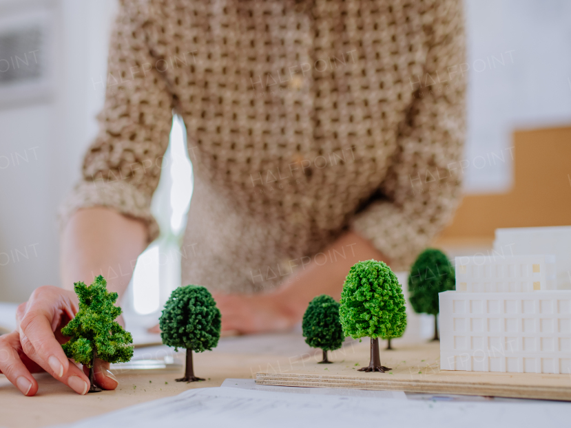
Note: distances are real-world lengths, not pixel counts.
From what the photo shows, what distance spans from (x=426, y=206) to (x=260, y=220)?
0.42m

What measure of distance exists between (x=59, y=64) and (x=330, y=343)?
2.91 m

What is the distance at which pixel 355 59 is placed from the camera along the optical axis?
1287 mm

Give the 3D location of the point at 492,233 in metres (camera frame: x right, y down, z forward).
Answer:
(0.92, 0.09, 2.60)

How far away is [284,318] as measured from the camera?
43.4 inches

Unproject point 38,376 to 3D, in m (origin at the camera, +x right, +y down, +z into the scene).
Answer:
(-0.28, 0.18, 0.62)

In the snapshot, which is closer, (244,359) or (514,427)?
(514,427)

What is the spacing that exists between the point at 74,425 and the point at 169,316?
0.20 meters

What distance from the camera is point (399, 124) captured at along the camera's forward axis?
4.32 feet

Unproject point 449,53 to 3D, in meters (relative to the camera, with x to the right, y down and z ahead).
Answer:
(0.36, -0.35, 1.30)

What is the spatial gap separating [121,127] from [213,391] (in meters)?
0.67

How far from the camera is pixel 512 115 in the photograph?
8.47 ft

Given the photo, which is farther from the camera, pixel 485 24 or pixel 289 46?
pixel 485 24

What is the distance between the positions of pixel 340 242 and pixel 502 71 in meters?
1.70

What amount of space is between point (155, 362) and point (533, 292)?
0.44m

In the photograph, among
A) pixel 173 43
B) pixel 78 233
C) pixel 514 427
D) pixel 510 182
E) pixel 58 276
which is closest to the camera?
pixel 514 427

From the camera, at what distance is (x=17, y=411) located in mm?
478

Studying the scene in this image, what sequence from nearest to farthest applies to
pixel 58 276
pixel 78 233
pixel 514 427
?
pixel 514 427 < pixel 78 233 < pixel 58 276

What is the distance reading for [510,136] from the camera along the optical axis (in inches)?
102

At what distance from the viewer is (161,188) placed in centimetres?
297

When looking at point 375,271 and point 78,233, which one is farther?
point 78,233

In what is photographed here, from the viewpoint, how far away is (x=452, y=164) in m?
1.26

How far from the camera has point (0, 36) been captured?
3.25 meters
